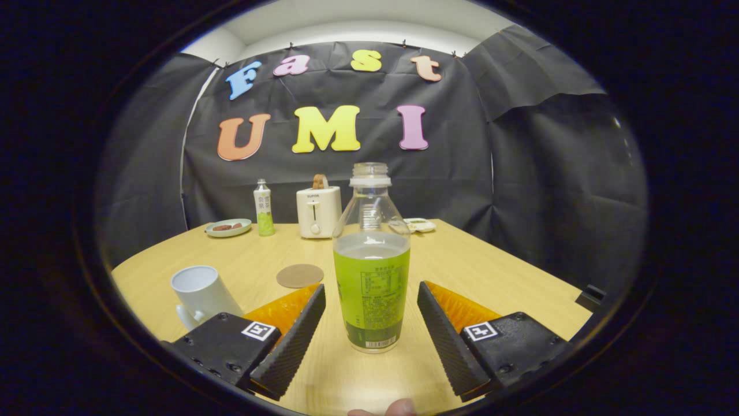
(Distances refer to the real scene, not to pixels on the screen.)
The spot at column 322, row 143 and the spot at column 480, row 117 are 0.85m apart.
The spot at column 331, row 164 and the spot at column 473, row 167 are 0.70m apart.
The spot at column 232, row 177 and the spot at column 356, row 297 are 0.98m apart.
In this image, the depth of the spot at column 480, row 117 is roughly 0.76m.
